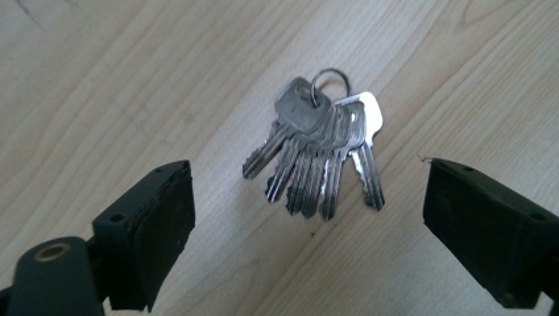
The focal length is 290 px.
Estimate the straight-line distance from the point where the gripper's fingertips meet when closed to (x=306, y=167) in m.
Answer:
0.016

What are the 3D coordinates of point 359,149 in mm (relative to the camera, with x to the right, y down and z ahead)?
(35, -4, 127)

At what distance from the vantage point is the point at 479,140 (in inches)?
4.85

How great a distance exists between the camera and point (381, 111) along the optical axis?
13.0 centimetres

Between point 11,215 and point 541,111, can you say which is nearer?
point 541,111

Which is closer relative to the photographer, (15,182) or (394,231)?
(394,231)

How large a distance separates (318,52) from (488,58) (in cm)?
7.5

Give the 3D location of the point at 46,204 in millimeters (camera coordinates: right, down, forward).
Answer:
(-121, 24, 147)

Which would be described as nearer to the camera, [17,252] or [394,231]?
[394,231]

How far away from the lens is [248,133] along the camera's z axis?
136 millimetres

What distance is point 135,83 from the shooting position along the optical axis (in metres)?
0.146

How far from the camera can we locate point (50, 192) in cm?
14.7

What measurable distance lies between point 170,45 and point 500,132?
0.523ft

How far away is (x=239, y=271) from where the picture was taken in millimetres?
132

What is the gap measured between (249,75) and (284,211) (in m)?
0.067

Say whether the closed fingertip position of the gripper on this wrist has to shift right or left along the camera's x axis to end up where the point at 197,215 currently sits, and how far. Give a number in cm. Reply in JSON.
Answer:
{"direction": "left", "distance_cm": 4.9}

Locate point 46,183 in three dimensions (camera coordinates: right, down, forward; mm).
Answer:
(-121, 13, 148)

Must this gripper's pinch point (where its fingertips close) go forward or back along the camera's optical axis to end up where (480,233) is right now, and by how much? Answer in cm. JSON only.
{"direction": "back", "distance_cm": 4.0}

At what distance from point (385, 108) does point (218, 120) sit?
0.257 ft

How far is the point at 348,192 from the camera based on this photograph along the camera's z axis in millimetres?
128

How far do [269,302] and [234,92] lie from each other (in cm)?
9.9

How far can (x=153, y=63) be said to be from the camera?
146 millimetres

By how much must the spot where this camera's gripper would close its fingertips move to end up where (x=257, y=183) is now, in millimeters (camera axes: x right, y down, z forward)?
(-20, 4, 20)

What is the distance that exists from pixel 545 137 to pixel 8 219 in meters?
0.259

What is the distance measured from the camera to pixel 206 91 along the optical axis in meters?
0.141
